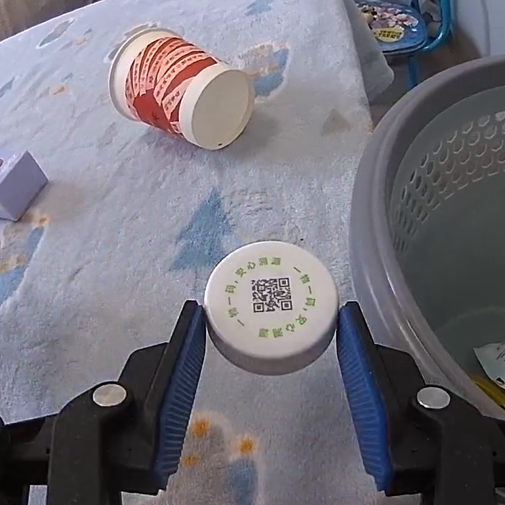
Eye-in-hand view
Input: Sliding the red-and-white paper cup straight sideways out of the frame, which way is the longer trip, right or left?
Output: right
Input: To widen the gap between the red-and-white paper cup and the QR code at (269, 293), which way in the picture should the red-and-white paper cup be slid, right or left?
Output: left
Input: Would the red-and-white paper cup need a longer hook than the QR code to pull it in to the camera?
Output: yes
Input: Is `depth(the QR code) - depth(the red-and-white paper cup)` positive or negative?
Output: negative
